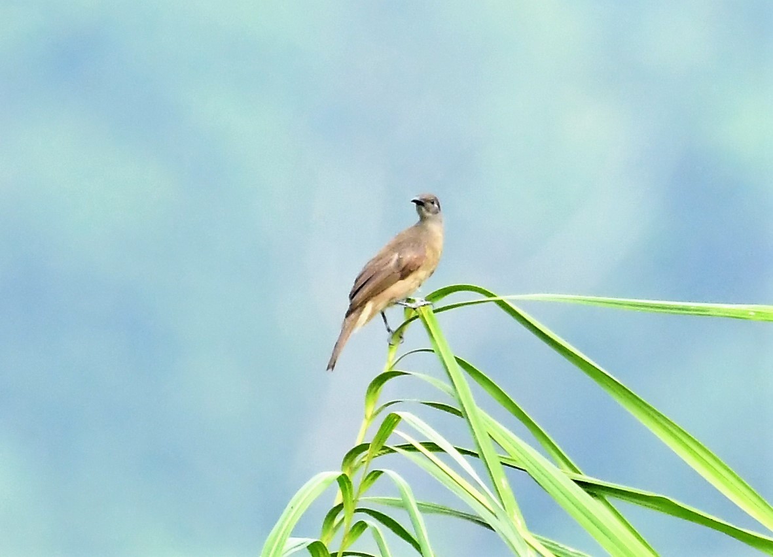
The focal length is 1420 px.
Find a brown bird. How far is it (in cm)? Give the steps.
Pixel: (394, 270)
Edge pixels: (328, 369), (439, 202)
Size in the image = sqrt((439 - 328)^2 + (369 - 202)^2) = 201 px
Physical size: about 24.0 cm
Depth = focal length * physical size / size in the image = 1420 * 24.0 / 201 = 169.6 cm
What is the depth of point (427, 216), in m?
1.811
